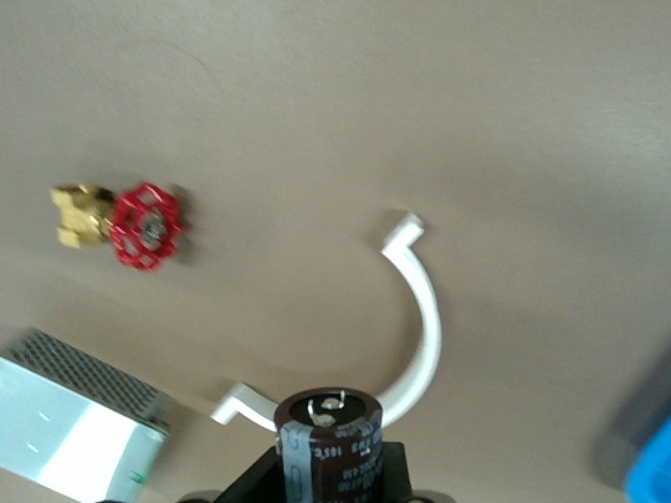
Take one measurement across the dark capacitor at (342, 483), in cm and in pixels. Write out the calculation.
True span ≈ 2.7 cm
Endpoints: (283, 484), (381, 483)
Span in the image = √((381 - 283)² + (484 - 483)²) = 98 px
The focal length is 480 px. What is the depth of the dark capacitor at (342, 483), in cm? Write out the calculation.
Distance = focal length × true span / span in the image = 480 × 2.7 / 98 = 13.2 cm
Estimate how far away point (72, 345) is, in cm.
35.2
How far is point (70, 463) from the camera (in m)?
0.347
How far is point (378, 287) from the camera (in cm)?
32.0
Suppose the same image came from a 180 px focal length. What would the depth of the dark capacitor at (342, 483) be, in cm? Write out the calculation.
Distance = focal length × true span / span in the image = 180 × 2.7 / 98 = 5.0 cm
